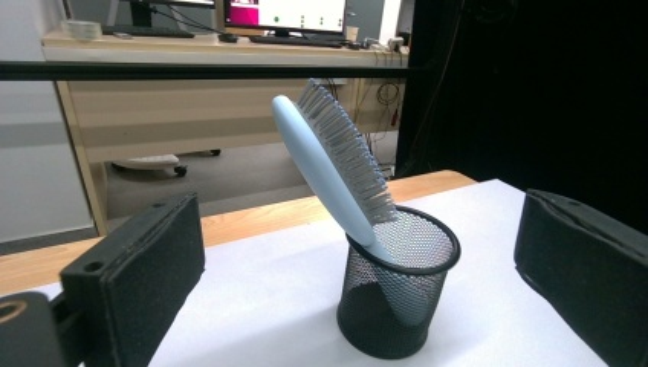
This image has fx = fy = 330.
camera to the pale blue hairbrush located at <326, 162> distance pls
Answer in metres. Answer: roughly 0.18 meters
Measure the straight-line distance from point <483, 75> to the pale blue hairbrush located at <326, 162>. Answer in metres. Answer: roughly 1.49 meters
Give an estimate of the distance between point <6, 246> and point <324, 51>. Answer in metres. Answer: roughly 1.42 meters
Which is further into the scene, point <453, 97> or point <86, 16>? Answer: point <86, 16>
What is the distance between point <86, 16> and point <271, 326>, measured point to point in metres? Answer: roughly 2.11 meters
What is the distance between the camera and point <437, 225> in metres? Answer: roughly 0.28 meters
Find the depth of point <324, 51>. Answer in metres. Answer: roughly 1.49 meters
